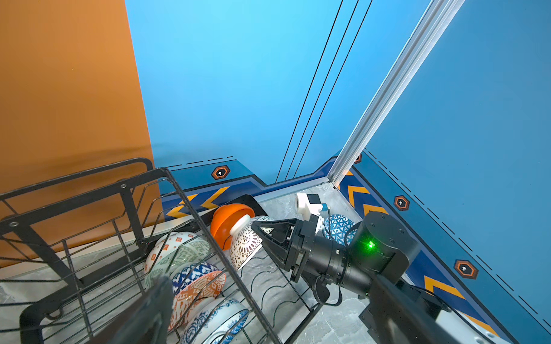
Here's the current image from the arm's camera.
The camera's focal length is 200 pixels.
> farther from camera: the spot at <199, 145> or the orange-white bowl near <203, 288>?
The spot at <199, 145>
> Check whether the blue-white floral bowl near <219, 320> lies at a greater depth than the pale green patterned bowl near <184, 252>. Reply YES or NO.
NO
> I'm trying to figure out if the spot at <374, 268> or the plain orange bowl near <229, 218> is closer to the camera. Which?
The spot at <374, 268>
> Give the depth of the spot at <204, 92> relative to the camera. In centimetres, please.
34.3 centimetres
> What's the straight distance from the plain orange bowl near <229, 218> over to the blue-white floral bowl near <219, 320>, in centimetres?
17.3 centimetres
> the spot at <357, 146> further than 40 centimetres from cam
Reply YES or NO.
YES
